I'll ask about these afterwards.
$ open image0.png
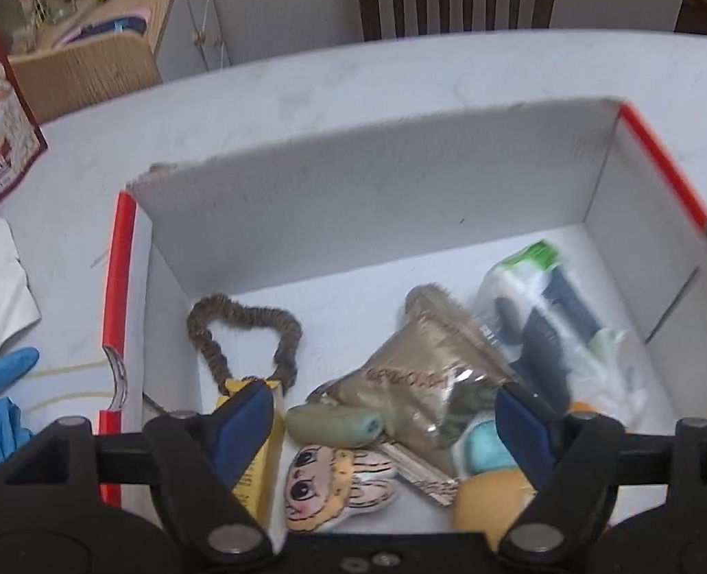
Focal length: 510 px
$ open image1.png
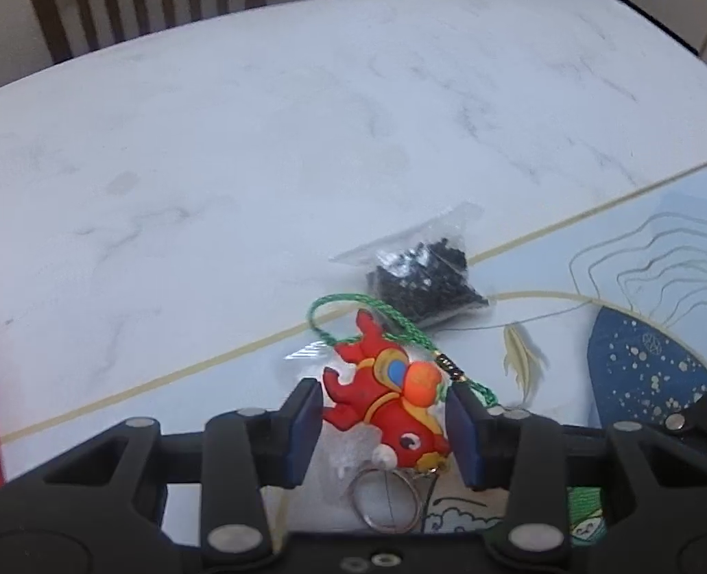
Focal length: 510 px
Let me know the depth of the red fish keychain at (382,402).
6.1 inches
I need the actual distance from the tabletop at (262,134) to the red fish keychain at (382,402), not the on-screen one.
8.1 inches
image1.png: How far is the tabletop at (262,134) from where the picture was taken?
11.9 inches
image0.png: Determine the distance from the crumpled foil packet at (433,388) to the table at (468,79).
12.6 inches
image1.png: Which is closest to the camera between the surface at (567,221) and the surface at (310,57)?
The surface at (567,221)
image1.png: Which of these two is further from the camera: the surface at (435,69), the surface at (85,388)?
The surface at (435,69)
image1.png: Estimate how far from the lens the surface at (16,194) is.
10.7 inches
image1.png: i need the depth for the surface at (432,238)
9.6 inches
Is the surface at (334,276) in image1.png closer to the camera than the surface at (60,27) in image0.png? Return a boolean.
True
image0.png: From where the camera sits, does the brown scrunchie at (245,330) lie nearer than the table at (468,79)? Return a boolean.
True
